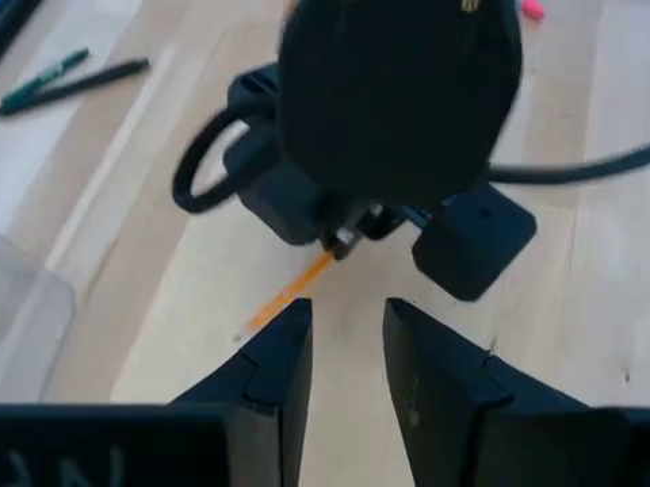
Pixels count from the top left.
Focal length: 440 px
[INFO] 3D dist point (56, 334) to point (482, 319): 0.306 m.
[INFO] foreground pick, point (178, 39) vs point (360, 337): Point (360, 337).
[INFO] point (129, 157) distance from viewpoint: 0.363 m.
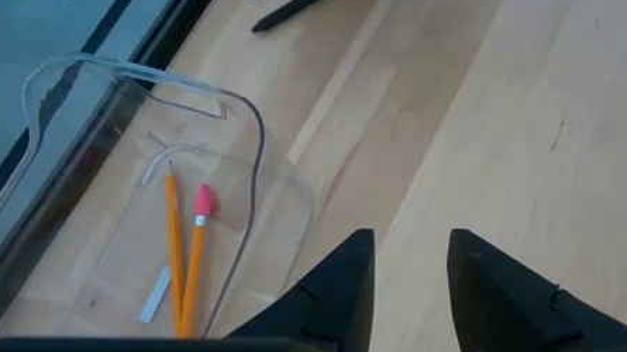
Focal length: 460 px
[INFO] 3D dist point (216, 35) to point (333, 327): 0.384 m.
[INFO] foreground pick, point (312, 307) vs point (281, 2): Point (312, 307).
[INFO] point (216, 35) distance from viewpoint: 0.408 m.
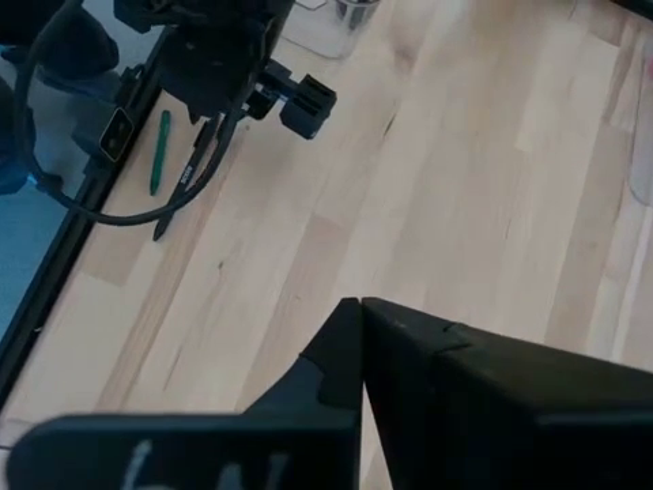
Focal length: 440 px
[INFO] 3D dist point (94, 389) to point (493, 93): 0.529 m.
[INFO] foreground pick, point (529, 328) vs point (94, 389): Point (94, 389).
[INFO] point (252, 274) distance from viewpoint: 0.438 m.
